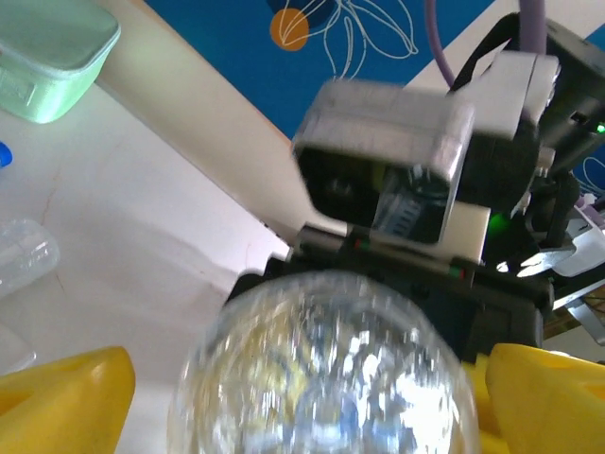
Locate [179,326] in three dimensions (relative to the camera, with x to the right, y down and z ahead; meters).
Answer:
(-0.150, 0.121, 0.448)

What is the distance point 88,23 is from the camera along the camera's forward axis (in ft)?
1.709

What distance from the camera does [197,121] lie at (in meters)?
0.679

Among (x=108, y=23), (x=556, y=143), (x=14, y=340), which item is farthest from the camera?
(x=108, y=23)

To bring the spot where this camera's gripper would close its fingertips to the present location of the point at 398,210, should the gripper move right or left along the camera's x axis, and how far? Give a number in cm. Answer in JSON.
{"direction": "right", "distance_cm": 2.8}

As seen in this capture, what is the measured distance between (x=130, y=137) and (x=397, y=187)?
0.575m

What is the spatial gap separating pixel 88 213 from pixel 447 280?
45.3 centimetres

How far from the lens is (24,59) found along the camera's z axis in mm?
410

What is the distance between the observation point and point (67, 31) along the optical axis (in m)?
0.482

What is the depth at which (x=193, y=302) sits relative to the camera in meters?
0.482

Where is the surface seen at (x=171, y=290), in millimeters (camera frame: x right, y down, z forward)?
(-166, 81, 469)

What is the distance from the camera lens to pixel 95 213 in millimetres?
459

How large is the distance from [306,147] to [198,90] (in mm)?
619

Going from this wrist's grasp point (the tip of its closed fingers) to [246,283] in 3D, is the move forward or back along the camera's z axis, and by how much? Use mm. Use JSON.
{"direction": "forward", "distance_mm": 44}

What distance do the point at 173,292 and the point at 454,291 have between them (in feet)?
1.354

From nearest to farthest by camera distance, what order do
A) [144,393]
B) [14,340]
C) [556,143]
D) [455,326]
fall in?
1. [455,326]
2. [556,143]
3. [14,340]
4. [144,393]

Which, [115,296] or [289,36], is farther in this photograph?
[289,36]

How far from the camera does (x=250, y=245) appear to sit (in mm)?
625

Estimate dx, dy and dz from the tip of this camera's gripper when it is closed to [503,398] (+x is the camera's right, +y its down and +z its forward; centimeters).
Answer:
(4.6, 0.6, -0.7)

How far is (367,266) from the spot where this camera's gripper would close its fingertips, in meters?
0.052

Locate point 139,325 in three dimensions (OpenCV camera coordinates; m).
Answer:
(-0.184, 0.111, 0.415)

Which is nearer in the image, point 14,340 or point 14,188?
point 14,340

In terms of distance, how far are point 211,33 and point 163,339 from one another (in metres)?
0.474

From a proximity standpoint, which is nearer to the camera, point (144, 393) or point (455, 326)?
point (455, 326)

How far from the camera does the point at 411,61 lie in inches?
21.98

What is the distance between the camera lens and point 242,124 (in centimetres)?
66.5

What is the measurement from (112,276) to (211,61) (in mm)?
391
